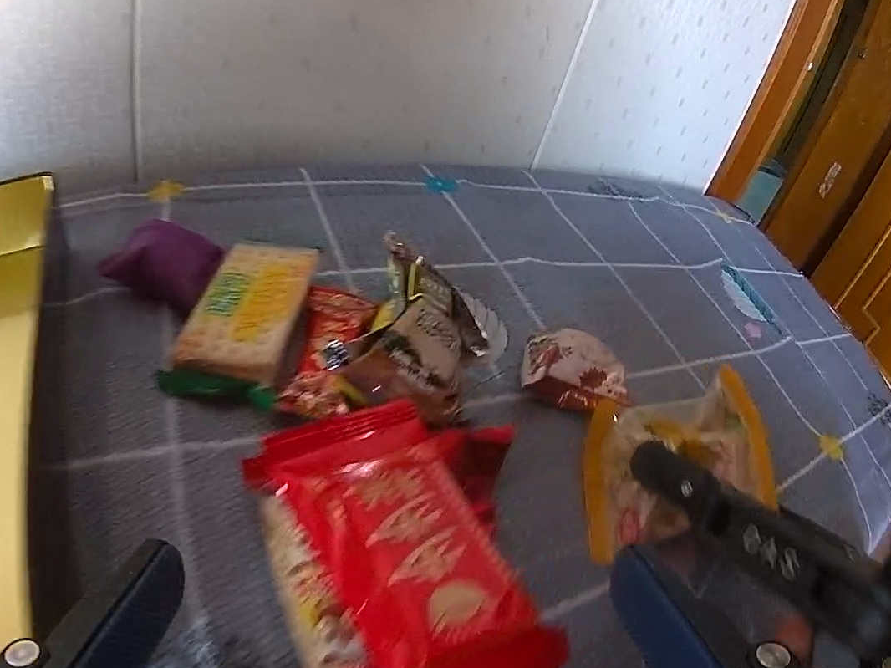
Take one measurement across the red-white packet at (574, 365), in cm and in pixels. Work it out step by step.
True span ≈ 4.3 cm
Opposite edges: (574, 328), (574, 411)
Span in the image = 411 - 328 = 83 px
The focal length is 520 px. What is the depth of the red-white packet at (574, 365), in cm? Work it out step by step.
Distance = focal length * true span / span in the image = 520 * 4.3 / 83 = 26.9 cm
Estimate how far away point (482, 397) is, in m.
0.252
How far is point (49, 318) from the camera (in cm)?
22.4
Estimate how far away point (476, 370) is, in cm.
26.2
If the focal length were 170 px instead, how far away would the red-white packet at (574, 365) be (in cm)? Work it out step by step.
Distance = focal length * true span / span in the image = 170 * 4.3 / 83 = 8.8 cm
